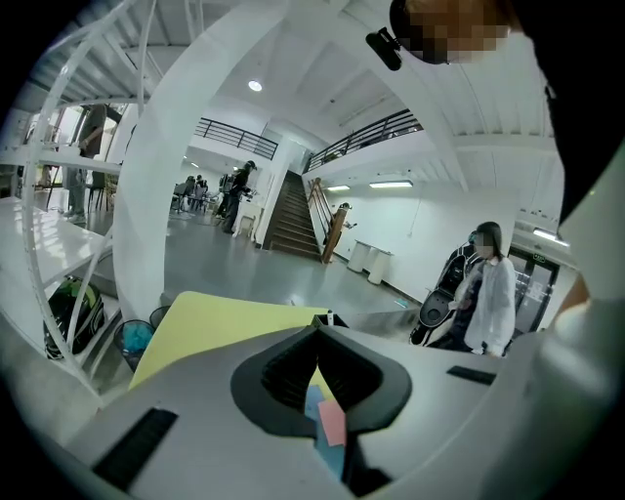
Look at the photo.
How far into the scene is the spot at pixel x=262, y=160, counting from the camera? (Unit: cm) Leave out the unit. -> 490.2
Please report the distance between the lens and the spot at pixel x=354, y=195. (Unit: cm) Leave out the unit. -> 431.7
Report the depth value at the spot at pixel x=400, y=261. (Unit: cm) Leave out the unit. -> 291.6
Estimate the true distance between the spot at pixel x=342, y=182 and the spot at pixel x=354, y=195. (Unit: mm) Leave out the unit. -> 597
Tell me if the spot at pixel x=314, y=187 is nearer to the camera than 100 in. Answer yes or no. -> no
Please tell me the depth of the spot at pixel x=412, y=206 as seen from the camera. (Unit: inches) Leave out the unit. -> 112.6
